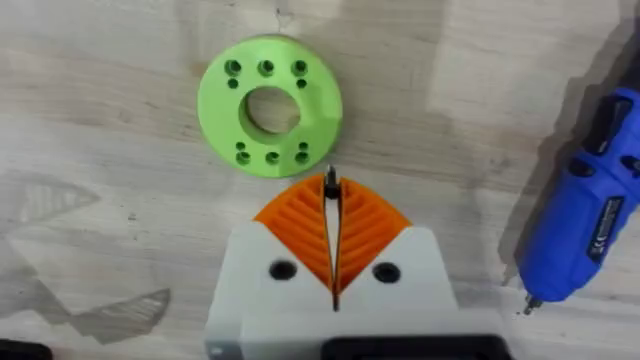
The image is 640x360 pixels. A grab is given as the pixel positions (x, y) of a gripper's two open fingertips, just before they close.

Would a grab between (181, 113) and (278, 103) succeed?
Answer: Yes

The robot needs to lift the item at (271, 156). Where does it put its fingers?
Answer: [[190, 69], [270, 106]]

